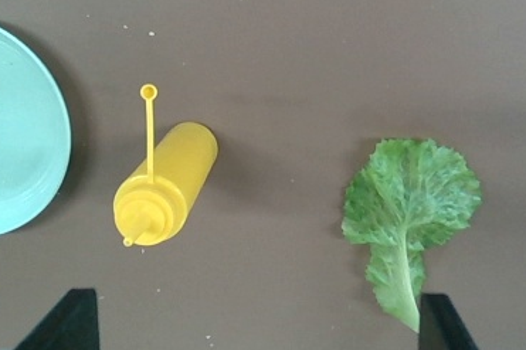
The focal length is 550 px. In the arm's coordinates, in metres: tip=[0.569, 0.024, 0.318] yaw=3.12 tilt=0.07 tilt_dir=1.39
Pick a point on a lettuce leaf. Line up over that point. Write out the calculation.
Lettuce leaf: pixel (410, 204)
Going straight down, the gripper lands at: (288, 104)
Offset right in the picture ≈ 0.105 m
Offset up in the picture ≈ -0.086 m
Picture right, in the arm's axes = (cos(yaw), sin(yaw)) = (cos(3.12), sin(3.12)) = (-1.000, 0.022)
Picture up, in the arm's axes = (-sin(yaw), cos(yaw)) = (-0.022, -1.000)
Move = offset right × picture right + offset up × picture up = 0.105 × (-1.000, 0.022) + (-0.086) × (-0.022, -1.000) = (-0.103, 0.088) m
Goal = tip + move = (0.569, 0.024) + (-0.103, 0.088) = (0.466, 0.112) m
Length of the move = √((-0.103)² + 0.088²) = 0.135 m
Lined up to begin with (within 0.02 m)? 0.135 ≥ 0.02, so no
